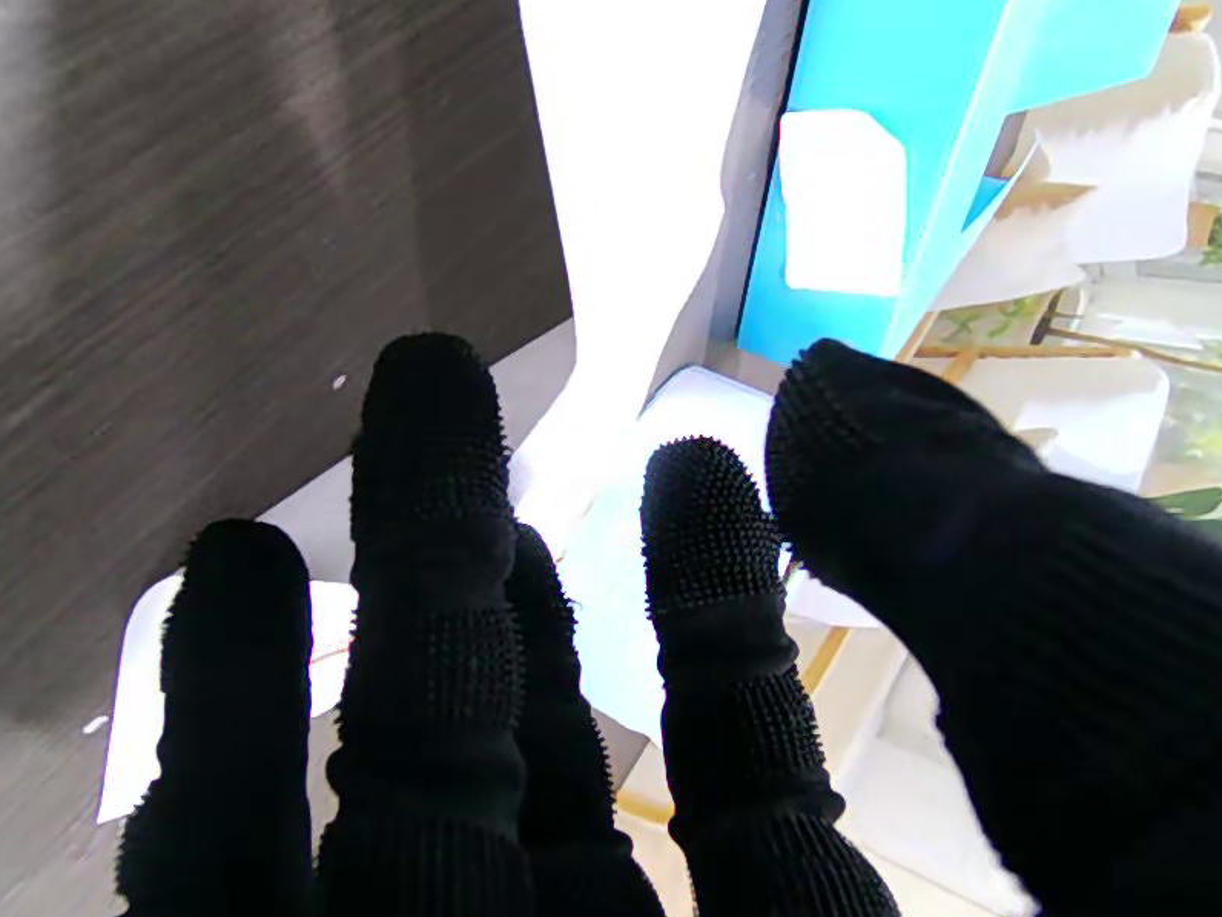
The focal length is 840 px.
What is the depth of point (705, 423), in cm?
28.2
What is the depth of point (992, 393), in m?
0.630
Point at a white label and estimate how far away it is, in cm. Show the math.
Pixel: (842, 203)
Edges: (841, 109), (841, 292)
Size in pixels = 292 − 109 = 183 px
Actual size ≈ 6.0 cm
Distance = focal length × actual size / size in pixels = 840 × 6.0 / 183 = 27.5 cm
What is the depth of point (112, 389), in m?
0.112
